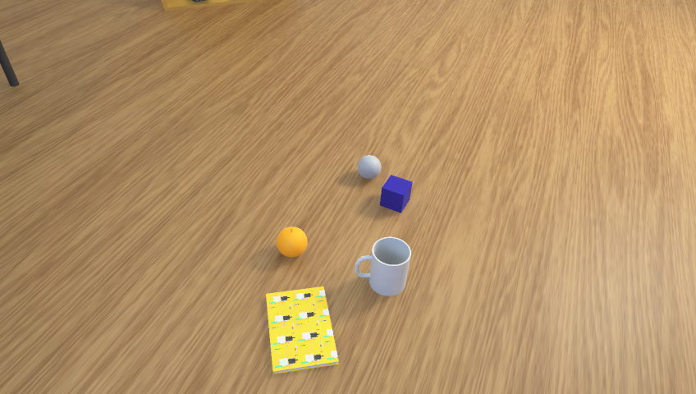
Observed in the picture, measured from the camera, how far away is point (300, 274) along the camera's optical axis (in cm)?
114.7

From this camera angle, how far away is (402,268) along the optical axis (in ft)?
3.480

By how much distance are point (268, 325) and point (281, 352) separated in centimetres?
7.0

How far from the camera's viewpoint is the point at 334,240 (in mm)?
1231

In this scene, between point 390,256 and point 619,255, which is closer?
point 390,256

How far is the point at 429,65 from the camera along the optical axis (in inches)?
77.28

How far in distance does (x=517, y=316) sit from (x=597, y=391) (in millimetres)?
203

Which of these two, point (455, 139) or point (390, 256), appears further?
point (455, 139)

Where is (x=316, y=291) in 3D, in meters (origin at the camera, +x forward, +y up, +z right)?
(1.098, -0.208, -0.069)

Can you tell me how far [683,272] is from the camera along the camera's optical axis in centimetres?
120.1

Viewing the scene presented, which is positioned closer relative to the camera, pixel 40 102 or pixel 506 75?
pixel 40 102

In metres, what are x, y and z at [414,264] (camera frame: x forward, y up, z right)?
(1.184, -0.160, 0.156)

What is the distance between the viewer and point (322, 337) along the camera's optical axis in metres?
1.012

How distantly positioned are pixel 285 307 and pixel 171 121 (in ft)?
2.718

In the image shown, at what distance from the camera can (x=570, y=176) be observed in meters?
1.466

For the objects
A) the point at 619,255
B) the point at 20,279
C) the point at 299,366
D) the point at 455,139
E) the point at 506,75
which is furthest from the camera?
the point at 506,75

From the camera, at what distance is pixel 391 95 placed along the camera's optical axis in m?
1.774

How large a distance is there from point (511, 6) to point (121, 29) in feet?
5.948

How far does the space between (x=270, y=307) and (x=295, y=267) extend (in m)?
0.130

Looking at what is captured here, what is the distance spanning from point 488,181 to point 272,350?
788 millimetres

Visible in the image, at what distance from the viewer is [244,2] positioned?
2369mm

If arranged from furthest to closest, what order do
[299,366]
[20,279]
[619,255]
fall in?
1. [619,255]
2. [20,279]
3. [299,366]

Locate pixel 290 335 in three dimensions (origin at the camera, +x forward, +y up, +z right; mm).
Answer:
(1014, -280, -116)
